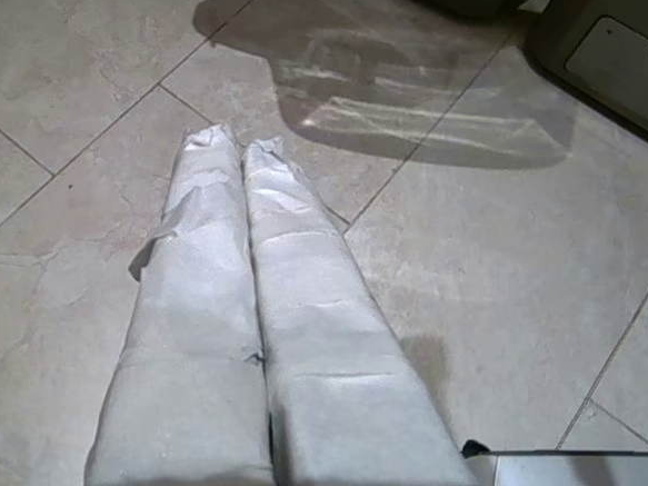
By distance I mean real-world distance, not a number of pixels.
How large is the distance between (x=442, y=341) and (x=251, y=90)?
0.432 meters

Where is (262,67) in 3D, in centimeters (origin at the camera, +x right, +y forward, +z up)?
(-9.2, 106.6, 26.2)

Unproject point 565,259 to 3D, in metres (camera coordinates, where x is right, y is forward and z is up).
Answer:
(0.301, 1.019, -0.018)

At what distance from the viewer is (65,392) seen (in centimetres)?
81.6

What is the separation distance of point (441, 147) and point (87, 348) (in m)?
0.558

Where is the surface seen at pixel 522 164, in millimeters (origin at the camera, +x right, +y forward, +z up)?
(267, 1074, 113)

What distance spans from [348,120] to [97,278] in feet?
1.380

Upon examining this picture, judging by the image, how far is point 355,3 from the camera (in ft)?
3.775

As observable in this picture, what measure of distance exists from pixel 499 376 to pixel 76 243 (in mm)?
542

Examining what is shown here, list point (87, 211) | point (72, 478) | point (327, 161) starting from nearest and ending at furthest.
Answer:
point (72, 478) < point (87, 211) < point (327, 161)

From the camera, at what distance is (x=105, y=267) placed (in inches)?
35.01

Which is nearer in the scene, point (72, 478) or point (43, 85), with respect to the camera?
point (72, 478)

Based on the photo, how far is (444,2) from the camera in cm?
114.9

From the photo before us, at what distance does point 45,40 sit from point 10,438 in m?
0.580

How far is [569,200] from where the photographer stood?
106.0cm

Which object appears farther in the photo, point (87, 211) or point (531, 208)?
point (531, 208)

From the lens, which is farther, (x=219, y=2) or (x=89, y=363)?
(x=219, y=2)

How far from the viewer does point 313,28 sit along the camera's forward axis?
111.4cm

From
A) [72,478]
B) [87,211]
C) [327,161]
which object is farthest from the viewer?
[327,161]

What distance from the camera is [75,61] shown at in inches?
39.74

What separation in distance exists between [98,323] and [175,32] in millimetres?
469

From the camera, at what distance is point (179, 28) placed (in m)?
1.070

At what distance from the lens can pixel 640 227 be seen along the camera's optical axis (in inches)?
41.83
